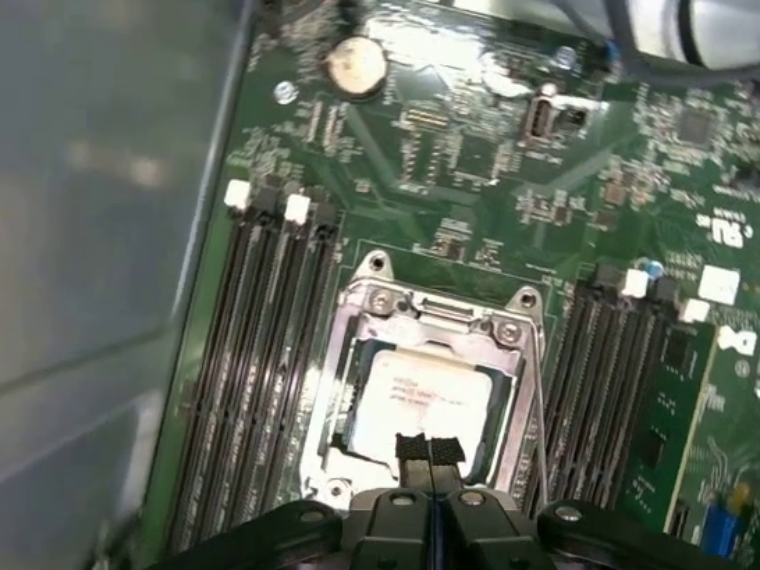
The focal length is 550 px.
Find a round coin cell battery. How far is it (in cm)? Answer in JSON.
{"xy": [357, 66], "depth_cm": 19.3}
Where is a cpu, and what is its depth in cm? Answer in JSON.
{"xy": [412, 389], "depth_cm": 19.4}
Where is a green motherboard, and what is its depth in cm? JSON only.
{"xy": [482, 160], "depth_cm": 20.0}
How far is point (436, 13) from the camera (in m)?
0.199
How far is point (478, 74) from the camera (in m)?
0.199
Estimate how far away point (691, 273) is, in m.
0.200
